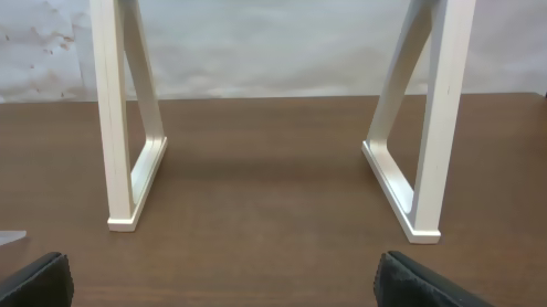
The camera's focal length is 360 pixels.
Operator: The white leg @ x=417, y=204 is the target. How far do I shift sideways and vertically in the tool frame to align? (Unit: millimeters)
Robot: Shift 170 millimeters right and 125 millimeters down.
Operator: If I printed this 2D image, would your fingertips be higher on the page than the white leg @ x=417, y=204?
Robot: No.
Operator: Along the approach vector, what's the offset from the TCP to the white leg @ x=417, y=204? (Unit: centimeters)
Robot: About 18.9 centimeters.
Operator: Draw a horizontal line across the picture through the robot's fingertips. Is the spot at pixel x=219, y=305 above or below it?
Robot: The spot at pixel x=219, y=305 appears below the robot's fingertips in the picture.
